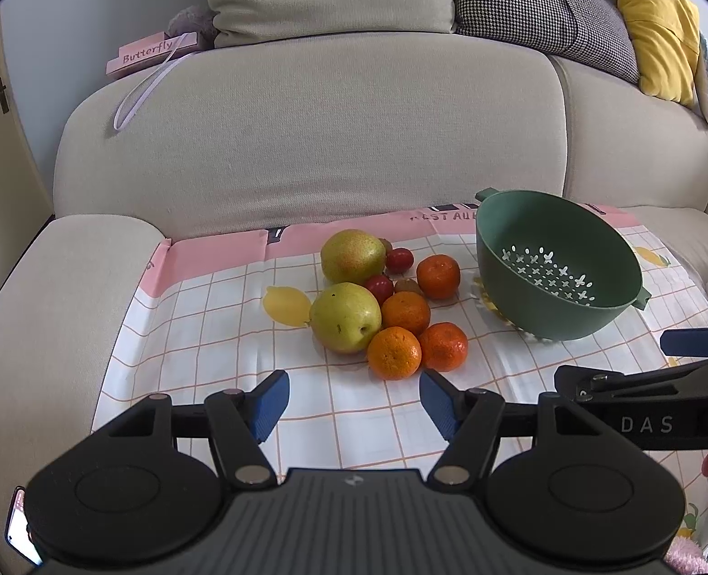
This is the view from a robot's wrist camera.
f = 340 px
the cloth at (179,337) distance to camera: 34 cm.
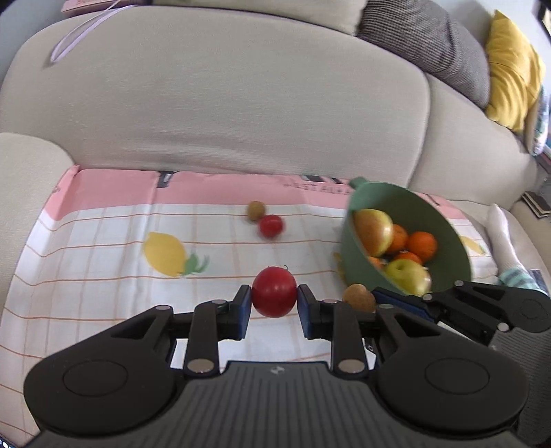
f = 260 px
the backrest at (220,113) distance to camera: 38 cm.
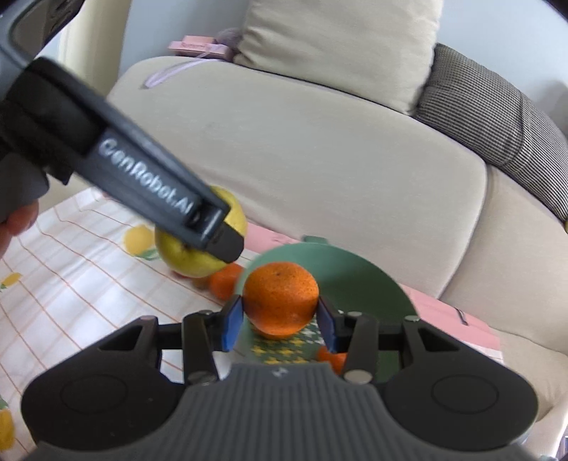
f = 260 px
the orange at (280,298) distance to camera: 13 cm.
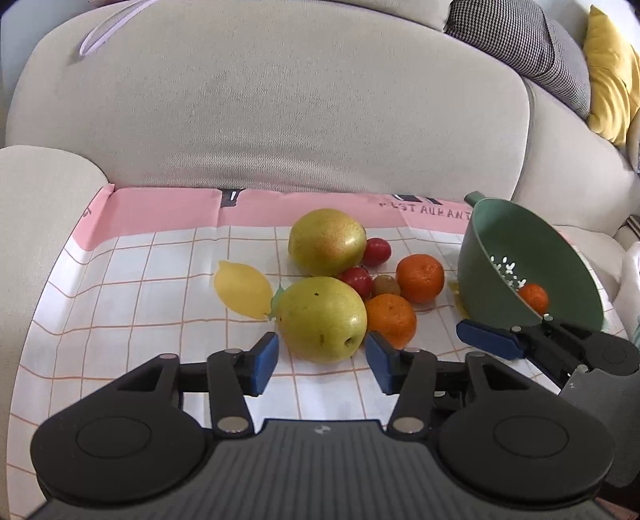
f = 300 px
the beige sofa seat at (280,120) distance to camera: 36 cm.
